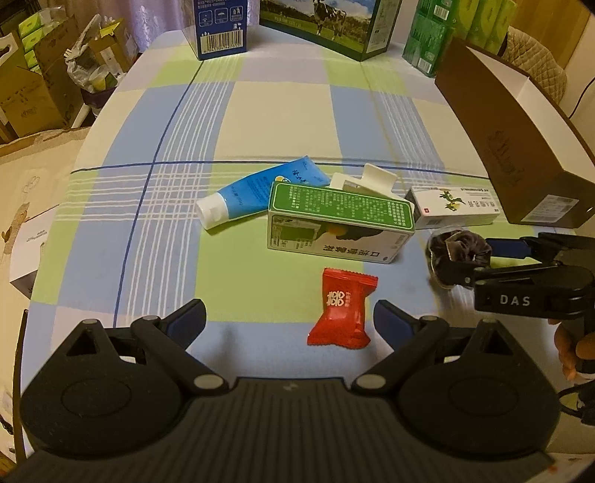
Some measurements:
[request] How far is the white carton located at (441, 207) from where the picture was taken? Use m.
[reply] 0.260
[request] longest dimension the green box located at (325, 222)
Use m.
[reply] 0.114
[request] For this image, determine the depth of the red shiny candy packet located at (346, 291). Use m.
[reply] 0.213
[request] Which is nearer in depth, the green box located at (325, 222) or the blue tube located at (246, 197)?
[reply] green box
